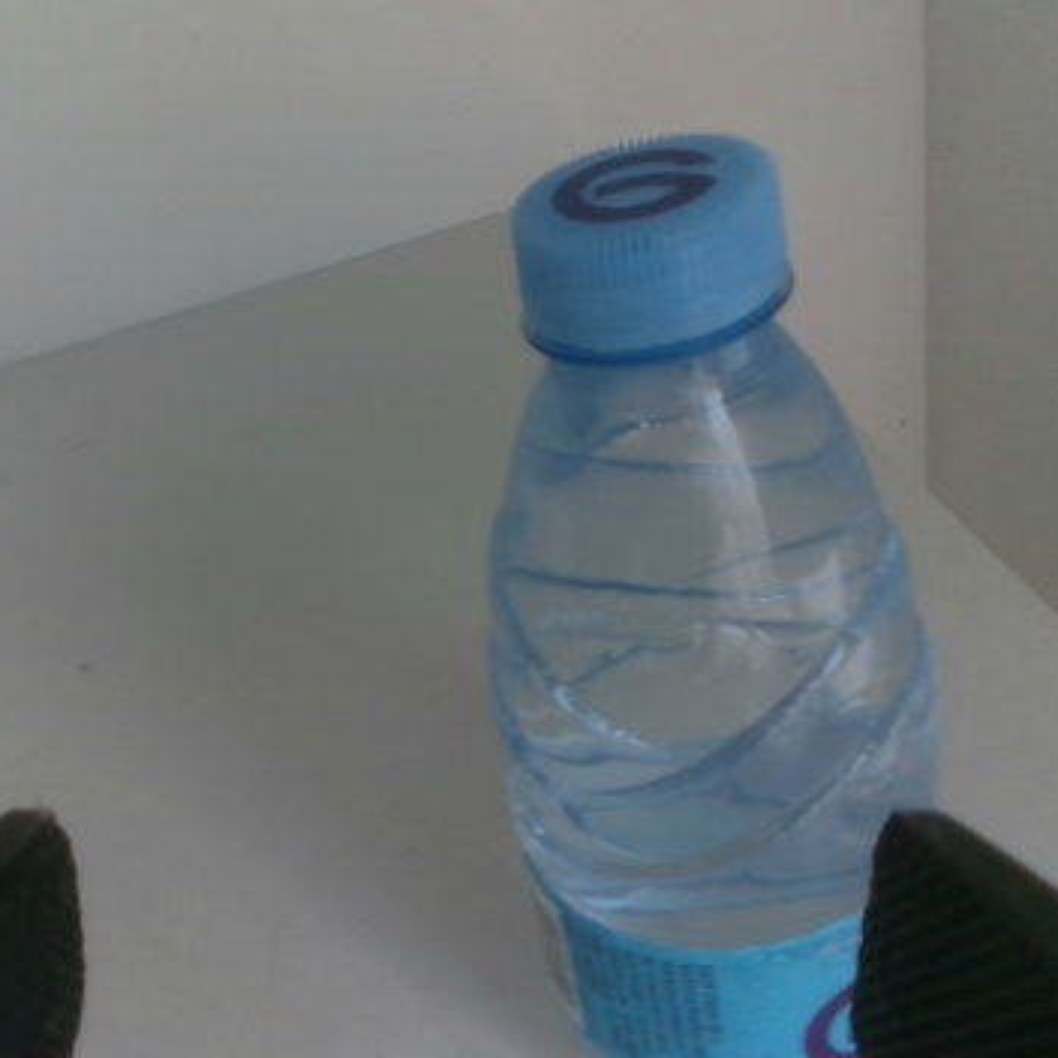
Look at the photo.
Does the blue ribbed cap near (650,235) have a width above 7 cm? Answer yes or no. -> no
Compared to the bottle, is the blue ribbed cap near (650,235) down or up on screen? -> up
